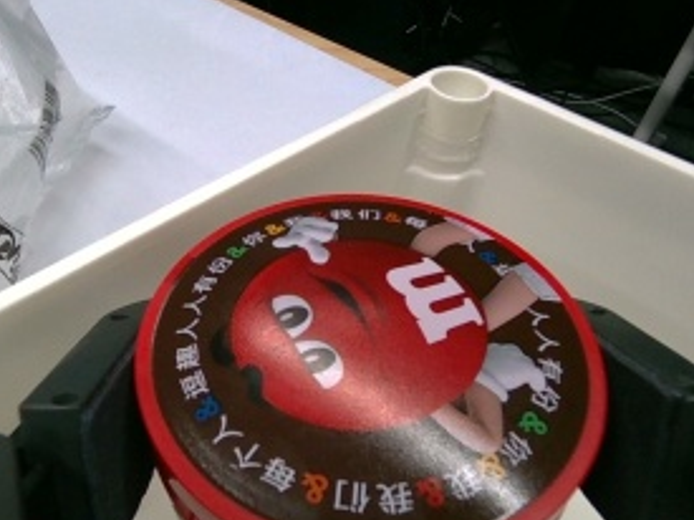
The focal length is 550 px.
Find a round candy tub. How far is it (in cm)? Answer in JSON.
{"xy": [372, 395], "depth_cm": 7.2}
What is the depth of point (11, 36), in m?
0.186
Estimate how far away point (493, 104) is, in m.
0.151
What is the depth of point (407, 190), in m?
0.167
